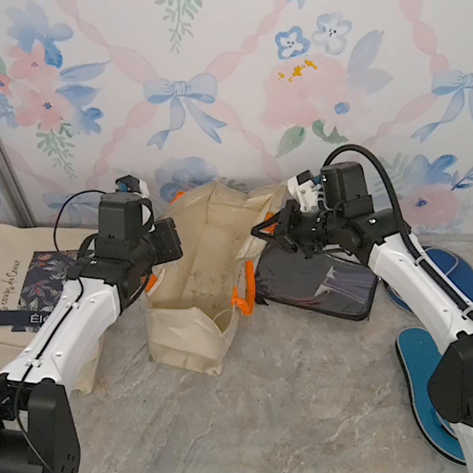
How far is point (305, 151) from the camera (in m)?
1.080
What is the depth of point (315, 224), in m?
0.812
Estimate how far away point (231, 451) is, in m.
0.901
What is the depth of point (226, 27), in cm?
89.4
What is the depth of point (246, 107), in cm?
100.8
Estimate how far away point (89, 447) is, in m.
0.910
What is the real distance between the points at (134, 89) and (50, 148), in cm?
24.5
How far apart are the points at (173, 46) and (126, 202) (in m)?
0.400
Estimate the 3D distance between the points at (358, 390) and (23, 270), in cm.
69.9
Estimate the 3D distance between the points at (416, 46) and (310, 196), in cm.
34.3
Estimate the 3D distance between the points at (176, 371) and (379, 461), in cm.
41.7
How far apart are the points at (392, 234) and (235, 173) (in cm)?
51.7
